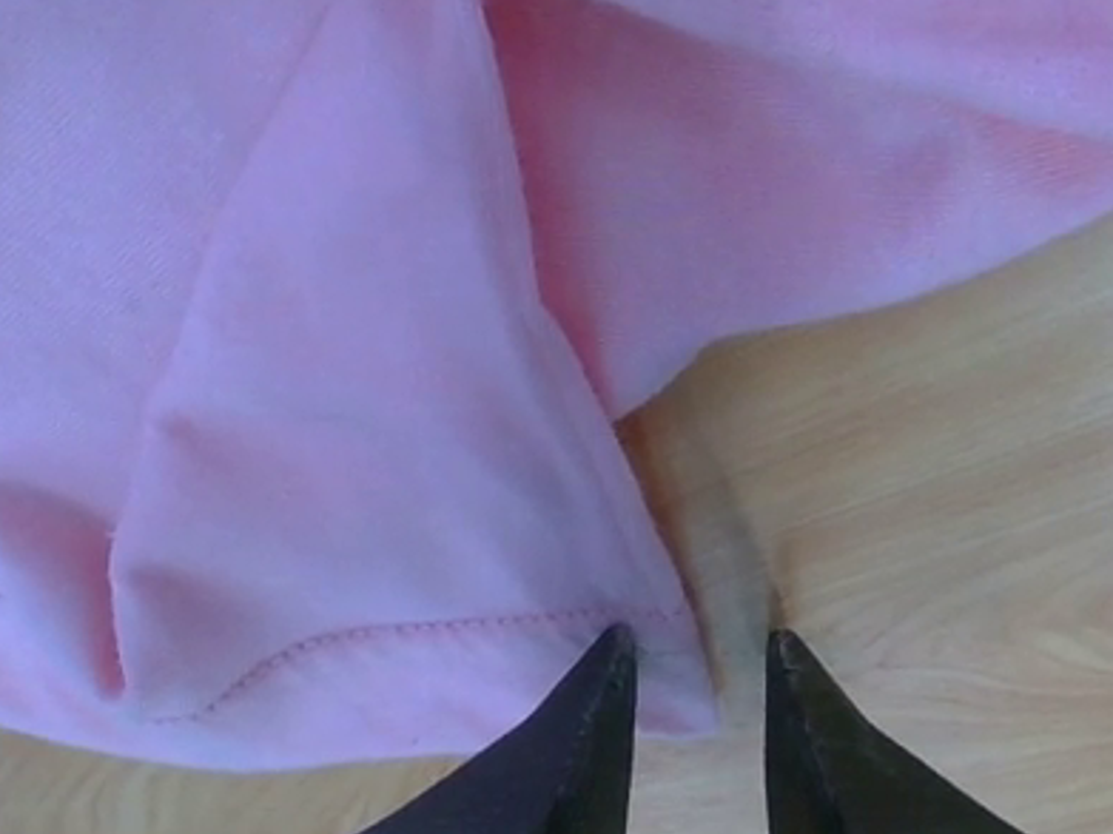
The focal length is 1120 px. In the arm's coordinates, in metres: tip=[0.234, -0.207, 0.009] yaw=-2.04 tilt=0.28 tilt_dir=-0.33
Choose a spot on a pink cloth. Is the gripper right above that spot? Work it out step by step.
Pink cloth: at (260, 186)
Where the gripper would land: (696, 667)
Error right in the image ≈ -0.043 m
Error up in the image ≈ 0.066 m
Image right, in the arm's axes = (cos(yaw), sin(yaw)) = (cos(-2.04), sin(-2.04)) = (-0.452, -0.892)
Image up, in the arm's axes = (-sin(yaw), cos(yaw)) = (0.892, -0.452)
Move = error right × image right + error up × image up = -0.043 × (-0.452, -0.892) + 0.066 × (0.892, -0.452) = (0.078, 0.009) m
Goal = tip + move = (0.234, -0.207) + (0.078, 0.009) = (0.312, -0.198) m
Length of the move = √(0.078² + 0.009²) = 0.079 m
Lined up (within 0.02 m)? 0.079 ≥ 0.02, so no
